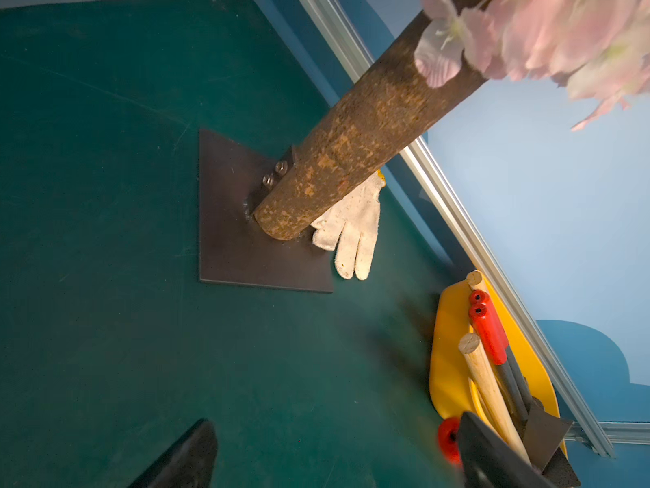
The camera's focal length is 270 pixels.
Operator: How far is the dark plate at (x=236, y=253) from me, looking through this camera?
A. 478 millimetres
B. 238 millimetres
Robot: B
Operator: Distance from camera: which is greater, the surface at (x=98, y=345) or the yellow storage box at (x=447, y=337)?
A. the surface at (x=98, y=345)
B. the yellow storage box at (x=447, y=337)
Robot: B
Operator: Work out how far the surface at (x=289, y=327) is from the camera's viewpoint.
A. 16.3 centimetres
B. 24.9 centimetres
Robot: B
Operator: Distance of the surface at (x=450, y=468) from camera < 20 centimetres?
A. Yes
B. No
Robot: B
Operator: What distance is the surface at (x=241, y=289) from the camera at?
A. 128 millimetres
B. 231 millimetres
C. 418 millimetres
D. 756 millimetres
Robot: B
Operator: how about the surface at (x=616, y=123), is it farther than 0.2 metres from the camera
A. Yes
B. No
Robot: A
